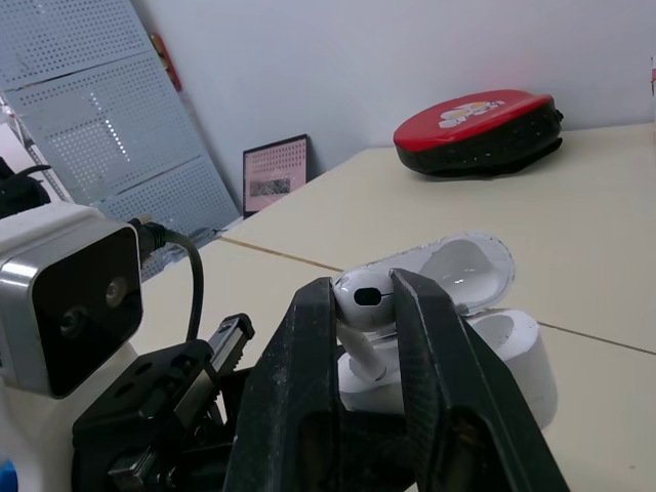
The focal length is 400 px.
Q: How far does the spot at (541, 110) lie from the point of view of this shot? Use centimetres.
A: 47.4 centimetres
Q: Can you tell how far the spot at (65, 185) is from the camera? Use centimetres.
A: 120.1 centimetres
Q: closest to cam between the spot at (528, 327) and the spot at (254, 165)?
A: The spot at (528, 327)
